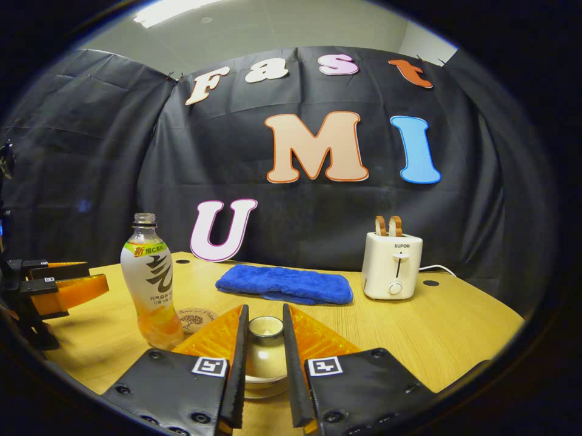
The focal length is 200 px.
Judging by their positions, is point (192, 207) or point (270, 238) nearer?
point (270, 238)

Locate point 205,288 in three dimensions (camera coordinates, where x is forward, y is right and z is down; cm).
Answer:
(45.1, -22.7, 21.7)

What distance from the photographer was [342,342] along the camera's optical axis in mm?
88

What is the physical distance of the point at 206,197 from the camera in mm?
848

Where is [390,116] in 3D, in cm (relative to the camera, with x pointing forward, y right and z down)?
(61.4, 41.9, -46.4)

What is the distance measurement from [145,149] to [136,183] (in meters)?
0.233

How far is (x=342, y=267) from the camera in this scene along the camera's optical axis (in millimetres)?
722

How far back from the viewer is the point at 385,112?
2.027 feet

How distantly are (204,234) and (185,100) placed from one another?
3.183 feet

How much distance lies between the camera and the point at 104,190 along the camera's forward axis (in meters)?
0.602

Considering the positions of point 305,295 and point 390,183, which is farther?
point 390,183

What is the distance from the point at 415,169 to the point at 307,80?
0.646 metres

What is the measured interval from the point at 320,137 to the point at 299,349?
0.750 m

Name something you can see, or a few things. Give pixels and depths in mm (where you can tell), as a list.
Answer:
- folded blue towel (284, 284): 442 mm
- teacup lid (264, 354): 97 mm
- capless water bottle (152, 284)
- round cork coaster (196, 317): 292 mm
- white toaster (391, 266): 413 mm
- wooden table (425, 327)

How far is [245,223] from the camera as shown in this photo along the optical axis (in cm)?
77.1

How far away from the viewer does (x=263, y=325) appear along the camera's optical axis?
12.6 centimetres

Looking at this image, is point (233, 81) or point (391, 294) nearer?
point (391, 294)

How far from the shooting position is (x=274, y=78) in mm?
724
